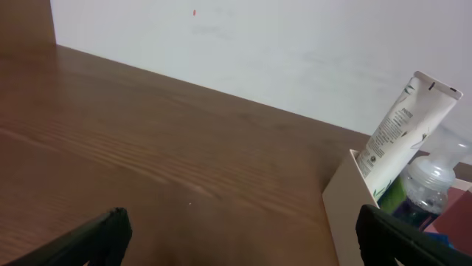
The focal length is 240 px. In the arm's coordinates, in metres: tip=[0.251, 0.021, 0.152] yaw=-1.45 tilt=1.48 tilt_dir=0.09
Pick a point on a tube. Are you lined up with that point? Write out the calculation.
Tube: at (426, 100)
Going straight down, the gripper lands: below the image
Error right in the image ≈ 0.197 m
Error up in the image ≈ 0.166 m
Image right, in the arm's axes = (cos(yaw), sin(yaw)) = (cos(-1.45), sin(-1.45)) = (0.121, -0.993)
Image up, in the arm's axes = (-sin(yaw), cos(yaw)) = (0.993, 0.121)
Move = error right * image right + error up * image up = 0.197 * (0.121, -0.993) + 0.166 * (0.993, 0.121) = (0.189, -0.176) m
New position = tip + move = (0.251, 0.021) + (0.189, -0.176) = (0.440, -0.155) m
Length of the move = sqrt(0.189^2 + (-0.176)^2) = 0.258 m
Lined up (within 0.02 m)? 0.258 >= 0.02, so no
